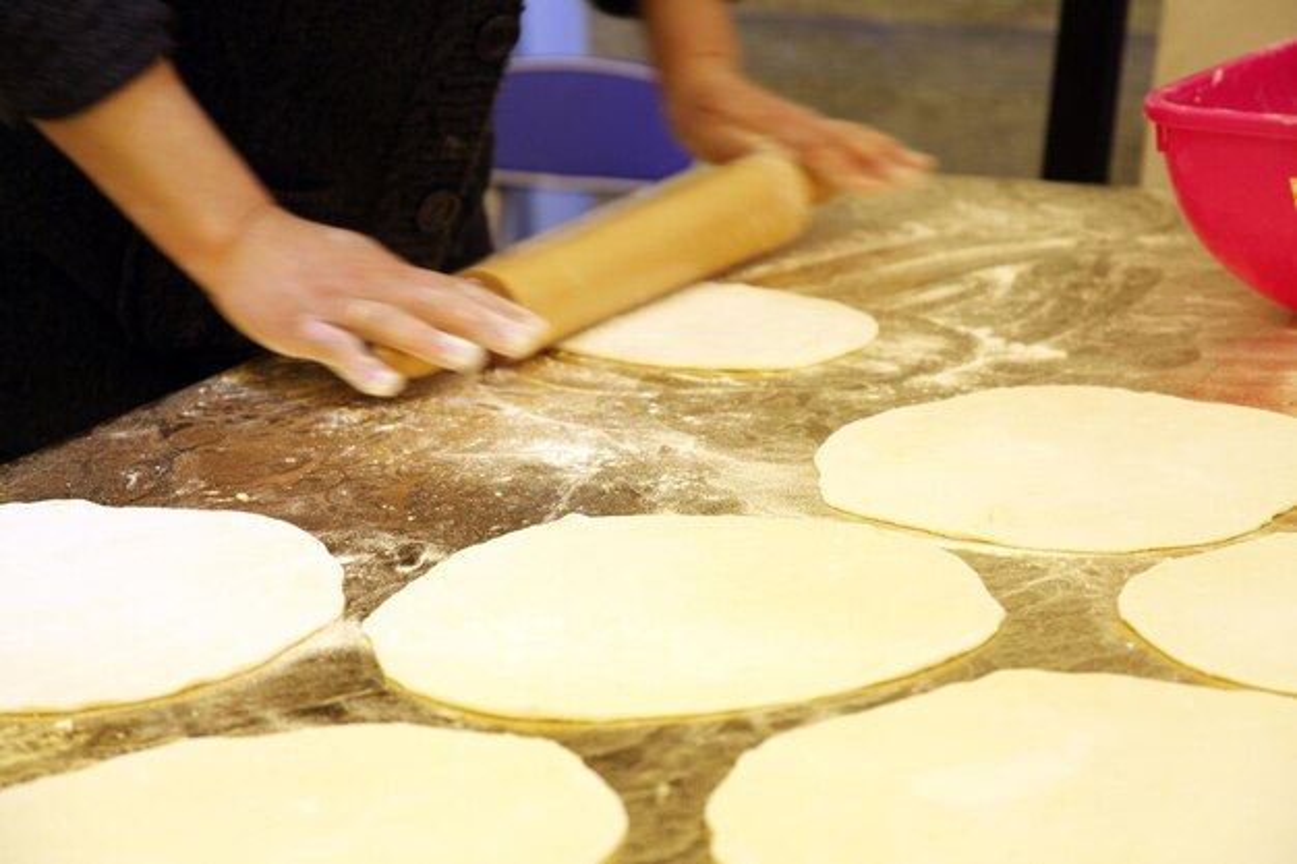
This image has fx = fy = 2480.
The true length of the round flattened dough at 676,616, not its pixel size, is 28.0 cm.
